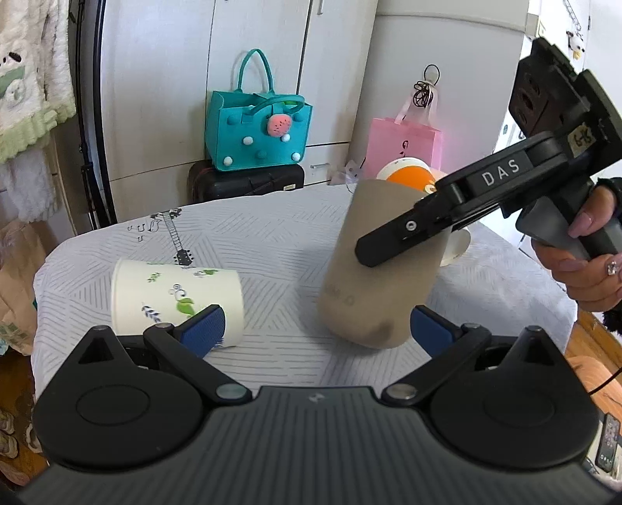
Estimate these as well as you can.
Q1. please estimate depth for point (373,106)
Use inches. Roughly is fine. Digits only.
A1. 45

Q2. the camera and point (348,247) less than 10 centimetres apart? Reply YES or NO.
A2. NO

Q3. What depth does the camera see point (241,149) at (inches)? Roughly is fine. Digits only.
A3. 30

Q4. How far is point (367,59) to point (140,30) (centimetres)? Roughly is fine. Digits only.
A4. 90

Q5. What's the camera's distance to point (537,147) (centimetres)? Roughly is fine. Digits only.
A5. 10

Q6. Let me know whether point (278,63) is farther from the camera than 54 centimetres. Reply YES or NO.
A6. YES

